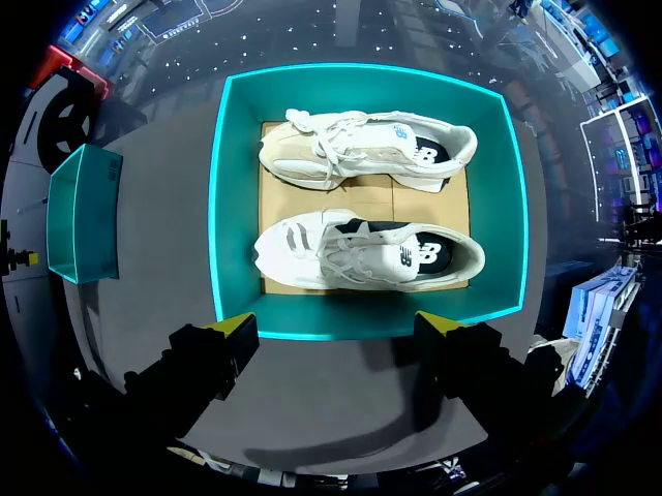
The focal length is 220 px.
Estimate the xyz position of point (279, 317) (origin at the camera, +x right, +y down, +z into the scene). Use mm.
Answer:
(-66, 94, 241)

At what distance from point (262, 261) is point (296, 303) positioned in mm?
79

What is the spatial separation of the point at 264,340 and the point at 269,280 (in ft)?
0.376

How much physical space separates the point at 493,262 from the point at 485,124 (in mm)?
213

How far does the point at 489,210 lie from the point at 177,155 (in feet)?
1.849

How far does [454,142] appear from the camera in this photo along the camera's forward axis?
0.241 m

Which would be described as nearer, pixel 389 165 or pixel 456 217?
pixel 389 165

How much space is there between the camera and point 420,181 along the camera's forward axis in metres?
0.299

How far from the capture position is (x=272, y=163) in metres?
0.266

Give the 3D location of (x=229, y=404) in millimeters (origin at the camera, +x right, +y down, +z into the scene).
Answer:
(-238, 372, 340)

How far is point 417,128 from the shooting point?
26.4 cm

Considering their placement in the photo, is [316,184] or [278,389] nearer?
[316,184]

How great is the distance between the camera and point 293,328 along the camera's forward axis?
0.215m

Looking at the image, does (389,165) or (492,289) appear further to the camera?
(492,289)

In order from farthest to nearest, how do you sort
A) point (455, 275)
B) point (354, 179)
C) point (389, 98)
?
point (354, 179) → point (389, 98) → point (455, 275)

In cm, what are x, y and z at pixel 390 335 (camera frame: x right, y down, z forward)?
(5.6, 9.9, 20.2)

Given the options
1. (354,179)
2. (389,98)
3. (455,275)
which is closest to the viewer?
(455,275)

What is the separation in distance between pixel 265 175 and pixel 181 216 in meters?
0.184

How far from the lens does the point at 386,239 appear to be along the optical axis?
22.1 centimetres

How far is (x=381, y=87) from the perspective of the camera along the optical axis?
0.755ft

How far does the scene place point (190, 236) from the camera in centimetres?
33.3

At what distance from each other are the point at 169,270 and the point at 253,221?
0.729ft

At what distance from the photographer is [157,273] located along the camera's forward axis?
0.333 meters
